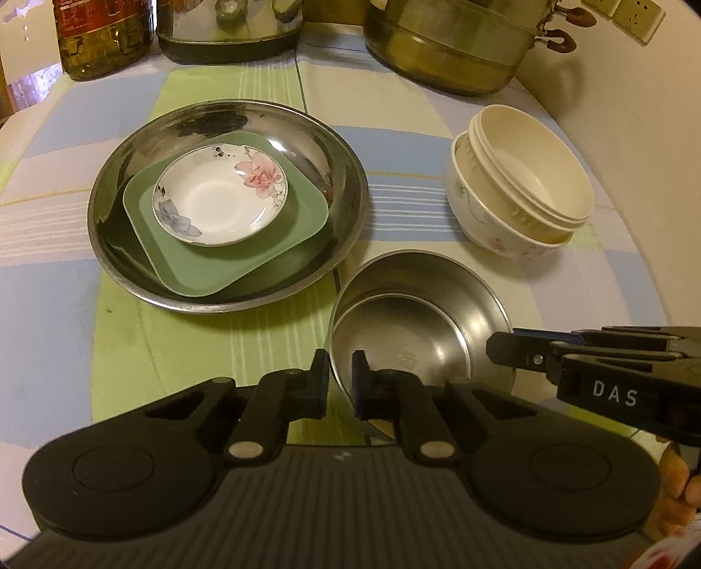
**Is point [603, 313] in excess of 40 cm from the lens? True or false?**
false

**Out of point [484, 33] and point [104, 295], which one is the farther away?**
point [484, 33]

**Find which of point [487, 266] and point [370, 117] lies farther from the camera.**
point [370, 117]

**Estimate the camera's range to point [559, 213].**
approx. 17.7 cm

**Report the depth value at point [473, 145].**
approx. 19.9 cm

**How far is point [559, 213] away from point [104, 295]?**
approx. 31.8 cm

